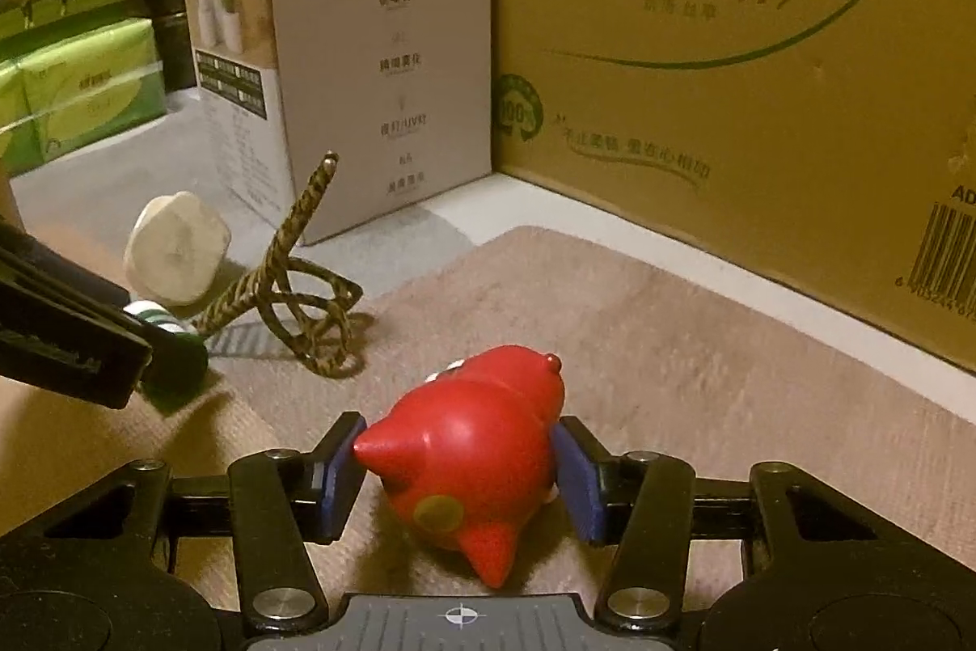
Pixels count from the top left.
[request] Please check if the red toy at column 463, row 463's width goes beyond 79mm. True or false?
[reply] false
[request] which one is more distant the red toy at column 463, row 463 or the box at column 338, row 21
[reply] the box
